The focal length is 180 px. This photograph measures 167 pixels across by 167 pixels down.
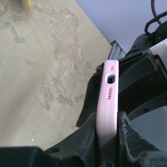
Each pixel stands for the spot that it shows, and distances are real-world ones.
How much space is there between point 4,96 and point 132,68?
26.0 cm

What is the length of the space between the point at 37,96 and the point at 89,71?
0.723 feet

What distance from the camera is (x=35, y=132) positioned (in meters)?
0.375

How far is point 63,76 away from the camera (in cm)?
48.9

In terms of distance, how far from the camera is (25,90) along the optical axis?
0.396 metres

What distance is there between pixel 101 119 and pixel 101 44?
0.639m

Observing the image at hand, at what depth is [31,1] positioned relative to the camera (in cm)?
51.6

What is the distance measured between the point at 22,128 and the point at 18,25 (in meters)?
0.242

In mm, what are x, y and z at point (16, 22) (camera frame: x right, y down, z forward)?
(-153, -144, 453)

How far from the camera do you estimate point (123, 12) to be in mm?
690

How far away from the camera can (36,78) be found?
16.86 inches

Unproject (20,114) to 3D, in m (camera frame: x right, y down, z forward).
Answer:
(-0.119, 0.059, 0.369)

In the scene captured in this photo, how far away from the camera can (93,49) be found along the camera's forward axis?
0.649 metres

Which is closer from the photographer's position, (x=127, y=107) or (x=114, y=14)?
(x=127, y=107)

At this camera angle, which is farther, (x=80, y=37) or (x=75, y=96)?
(x=80, y=37)

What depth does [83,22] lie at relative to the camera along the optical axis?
0.674 meters
